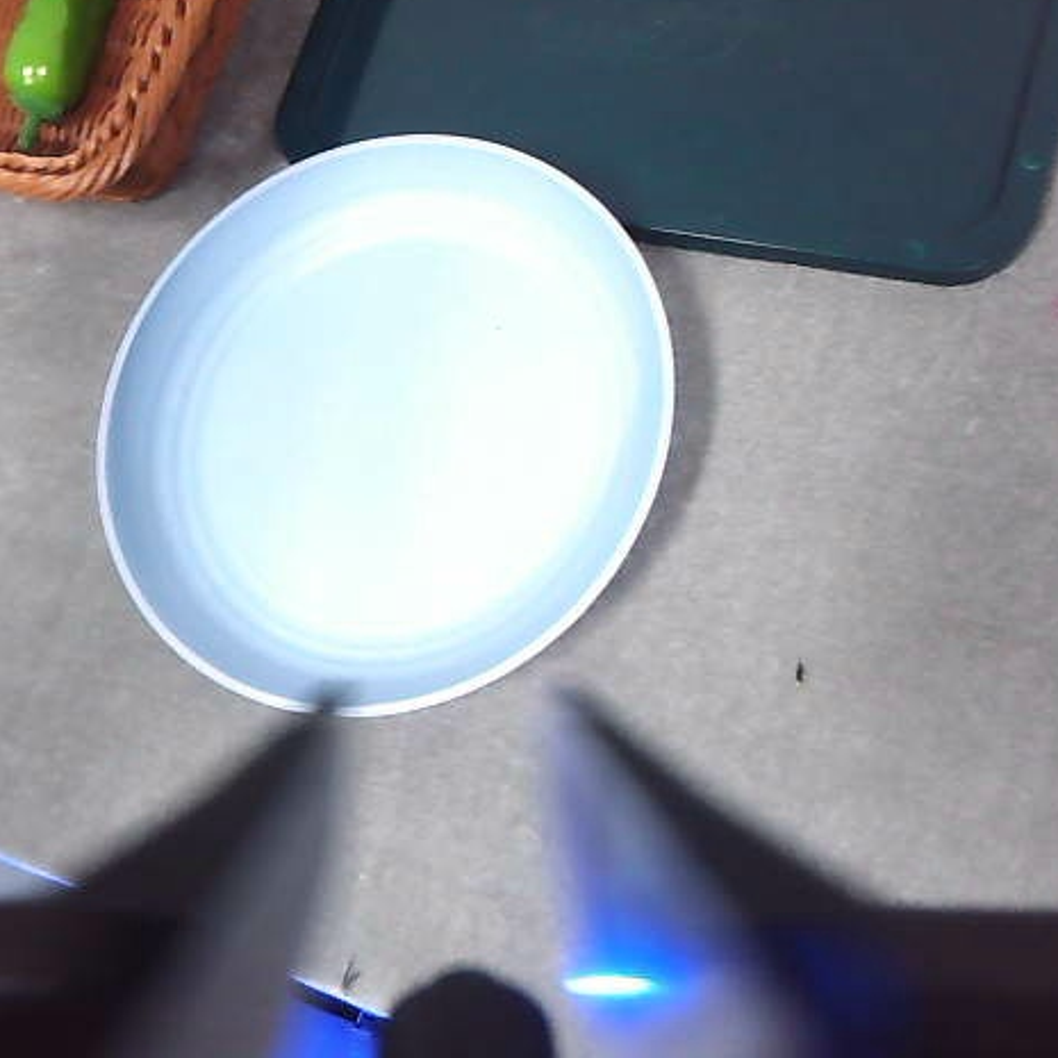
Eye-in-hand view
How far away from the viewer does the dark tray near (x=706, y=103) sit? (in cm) Looking through the camera, the dark tray near (x=706, y=103) is about 35.2 cm away.
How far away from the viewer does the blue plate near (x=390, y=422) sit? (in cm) Looking through the camera, the blue plate near (x=390, y=422) is about 36.0 cm away.
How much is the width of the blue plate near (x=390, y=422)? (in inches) The breadth of the blue plate near (x=390, y=422) is about 8.0 in.
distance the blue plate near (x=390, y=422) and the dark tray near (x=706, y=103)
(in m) The vector from the blue plate near (x=390, y=422) to the dark tray near (x=706, y=103) has a length of 0.154 m.
